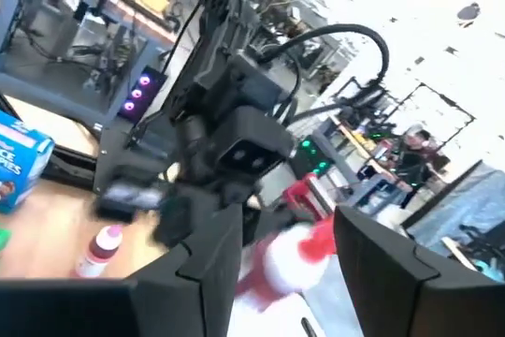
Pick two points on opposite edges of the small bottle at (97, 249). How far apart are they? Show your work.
Physical size ≈ 3.0 cm
Endpoints: (90, 244), (110, 258)
Size in the image = √((110 − 90)² + (258 − 244)²) = 24 px
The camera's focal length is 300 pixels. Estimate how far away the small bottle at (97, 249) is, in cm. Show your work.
Distance = focal length × physical size ÷ size in the image = 300 × 3.0 ÷ 24 = 37.5 cm
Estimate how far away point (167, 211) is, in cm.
21.3
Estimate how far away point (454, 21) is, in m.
3.852
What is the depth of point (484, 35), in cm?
367.0
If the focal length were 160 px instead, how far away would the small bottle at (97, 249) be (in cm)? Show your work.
Distance = focal length × physical size ÷ size in the image = 160 × 3.0 ÷ 24 = 20.0 cm
